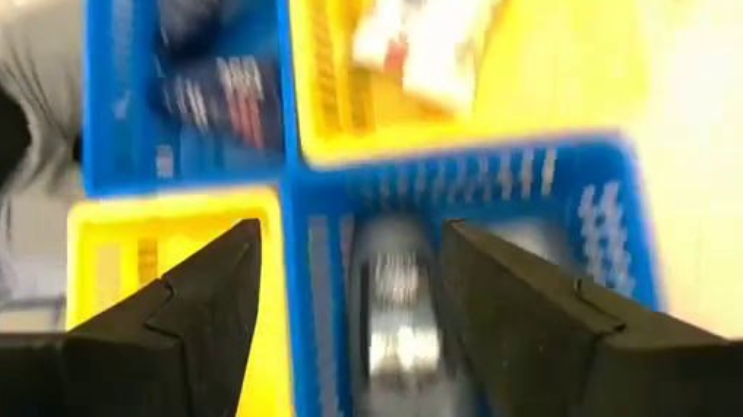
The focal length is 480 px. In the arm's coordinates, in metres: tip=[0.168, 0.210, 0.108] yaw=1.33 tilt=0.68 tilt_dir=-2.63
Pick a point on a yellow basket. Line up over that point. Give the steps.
Yellow basket: pixel (136, 236)
Where the gripper would land: (450, 226)
Error right in the picture ≈ -0.145 m
Error up in the picture ≈ -0.006 m
Picture right, in the arm's axes = (cos(yaw), sin(yaw)) = (cos(1.33), sin(1.33)) = (0.238, 0.971)
Picture up, in the arm's axes = (-sin(yaw), cos(yaw)) = (-0.971, 0.238)
Move = error right × picture right + error up × picture up = -0.145 × (0.238, 0.971) + (-0.006) × (-0.971, 0.238) = (-0.029, -0.142) m
Target = tip + move = (0.168, 0.210) + (-0.029, -0.142) = (0.139, 0.068) m
Length of the move = √((-0.029)² + (-0.142)²) = 0.145 m
Lined up before moving (within 0.02 m)? 0.145 ≥ 0.02, so no
